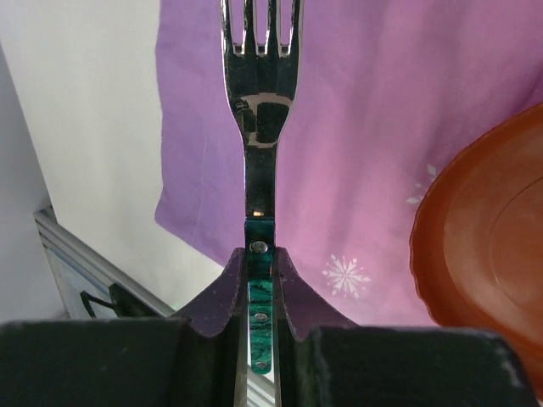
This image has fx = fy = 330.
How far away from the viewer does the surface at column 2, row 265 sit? Looks like 55.6 cm.
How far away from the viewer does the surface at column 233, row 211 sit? Looks like 26.7 cm.
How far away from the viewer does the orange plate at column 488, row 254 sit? Looks like 16.8 cm.
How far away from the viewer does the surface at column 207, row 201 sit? Looks like 27.9 cm.
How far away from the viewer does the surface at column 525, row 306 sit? Looks like 17.0 cm.
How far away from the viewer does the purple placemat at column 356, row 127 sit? Looks like 17.7 cm.
